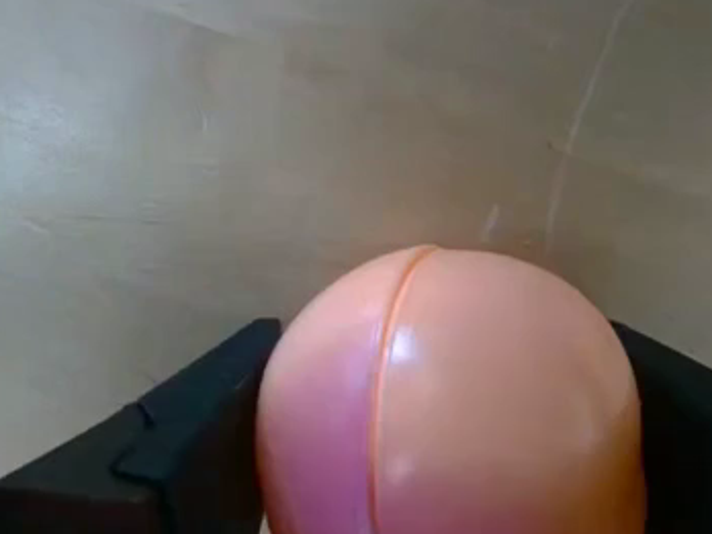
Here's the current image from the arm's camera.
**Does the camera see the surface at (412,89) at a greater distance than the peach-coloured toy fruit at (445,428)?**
Yes.

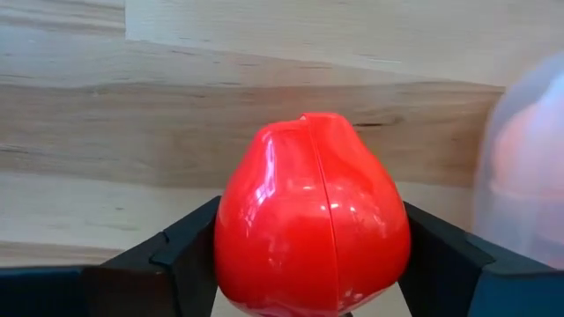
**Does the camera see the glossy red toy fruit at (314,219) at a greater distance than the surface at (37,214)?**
No.

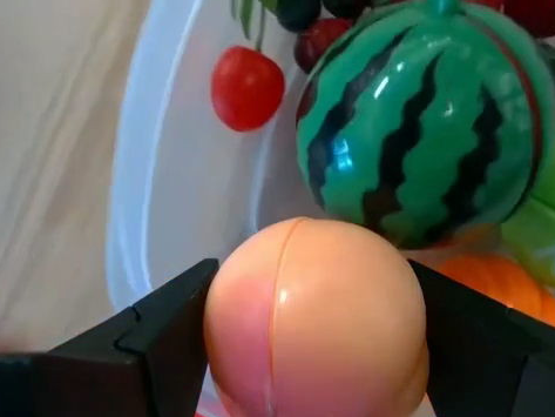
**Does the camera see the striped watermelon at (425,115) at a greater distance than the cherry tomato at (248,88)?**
No.

